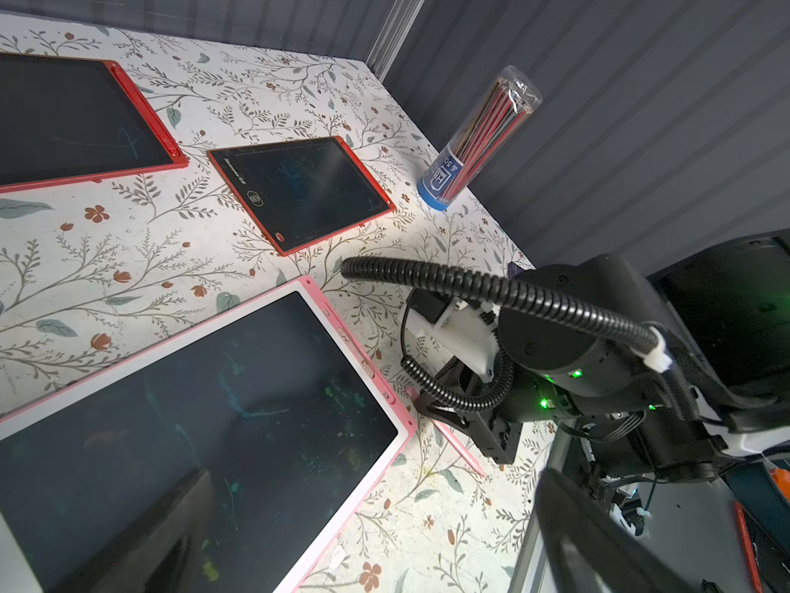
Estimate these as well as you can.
What horizontal-and-vertical displacement aligns the gripper with the red tablet near 18,120, in cm? Return JSON. Count left and up as positive.
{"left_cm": 29.7, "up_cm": 8.5}

Forward gap along the gripper's pointing direction between gripper tips and the red tablet near 18,120, in cm? Return JSON.
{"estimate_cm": 24.9}

